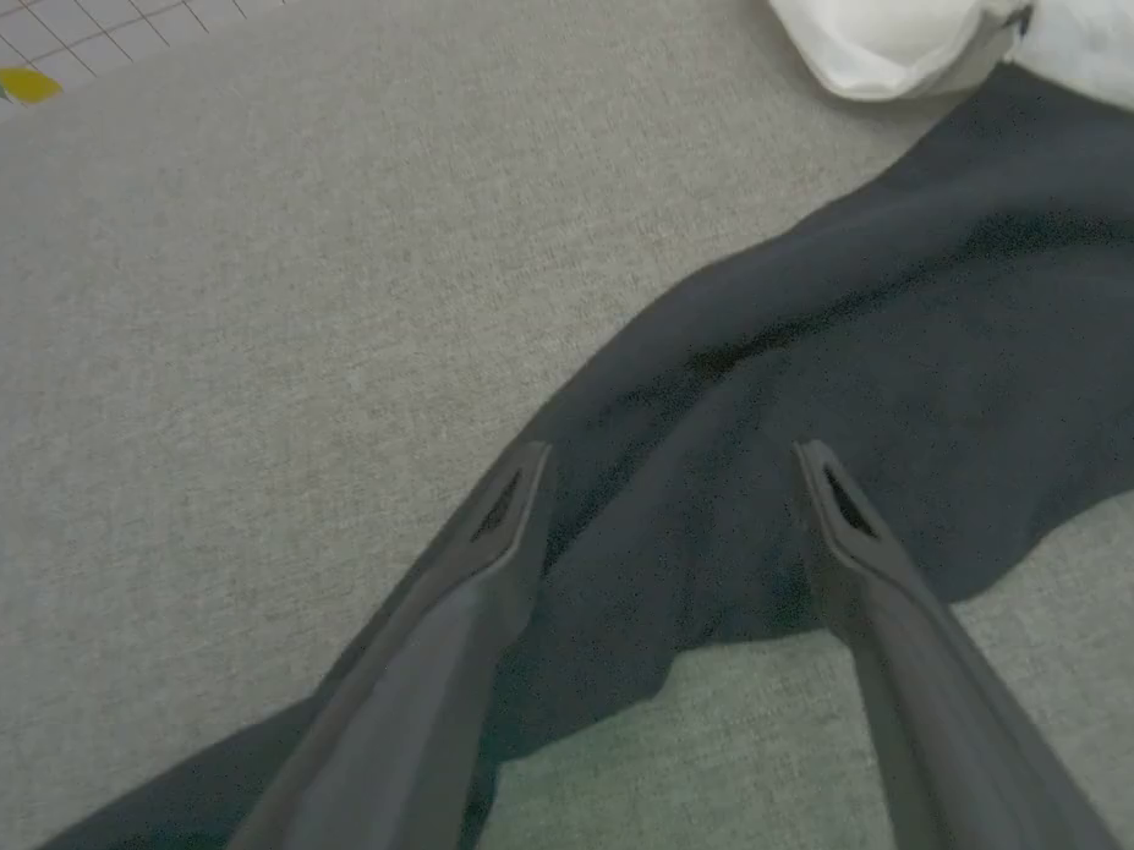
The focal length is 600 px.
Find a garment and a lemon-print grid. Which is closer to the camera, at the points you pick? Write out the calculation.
Garment: at (1048, 325), depth ≈ 13.9 cm
Lemon-print grid: at (48, 40), depth ≈ 62.8 cm
Depths: 13.9 < 62.8
Closer: garment
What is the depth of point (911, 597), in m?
0.073
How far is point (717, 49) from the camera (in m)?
0.194
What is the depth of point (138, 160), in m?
0.223
